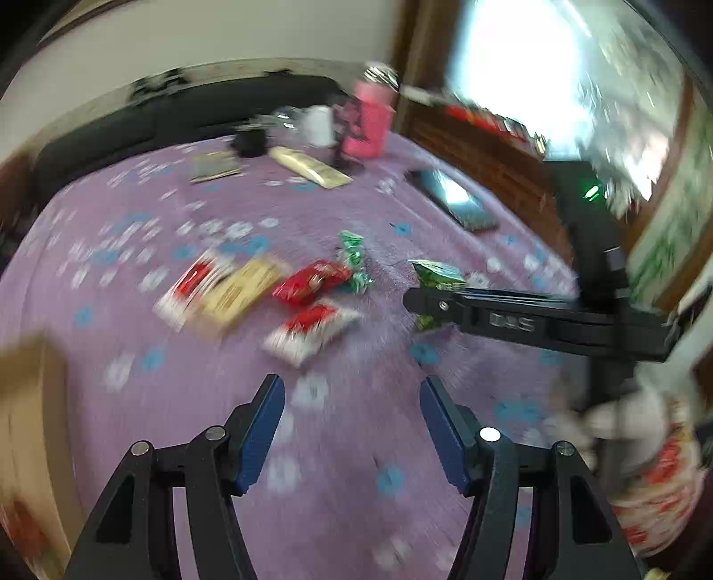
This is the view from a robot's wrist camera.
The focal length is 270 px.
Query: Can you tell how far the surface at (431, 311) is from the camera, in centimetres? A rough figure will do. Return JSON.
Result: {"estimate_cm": 18}
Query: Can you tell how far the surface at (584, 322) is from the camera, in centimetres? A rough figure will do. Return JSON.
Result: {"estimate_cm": 9}
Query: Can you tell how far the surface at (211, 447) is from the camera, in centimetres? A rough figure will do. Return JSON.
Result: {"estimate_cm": 6}
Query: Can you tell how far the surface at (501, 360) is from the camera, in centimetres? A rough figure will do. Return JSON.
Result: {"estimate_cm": 20}
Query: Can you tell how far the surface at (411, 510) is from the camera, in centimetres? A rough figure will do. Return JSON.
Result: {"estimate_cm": 13}
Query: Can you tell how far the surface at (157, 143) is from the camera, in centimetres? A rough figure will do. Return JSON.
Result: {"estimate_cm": 86}
